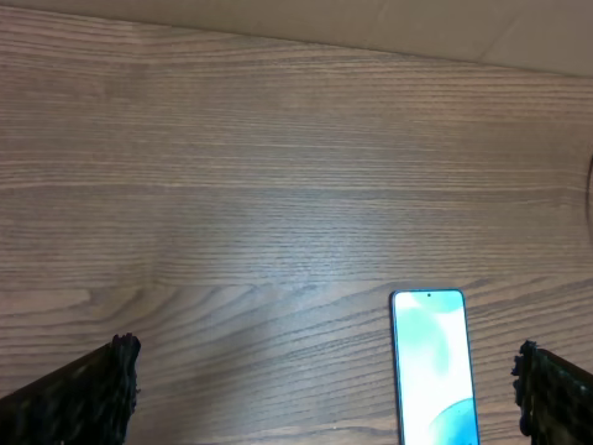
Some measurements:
To point directly at the phone, which way does the arm need to shift in the wrist camera view, upward or downward? down
Sideways, where's the phone compared to the fingertips? 9.6 cm to the right
Please estimate how far the phone lies ahead of the gripper tips along its pointing axis. ~19.1 cm
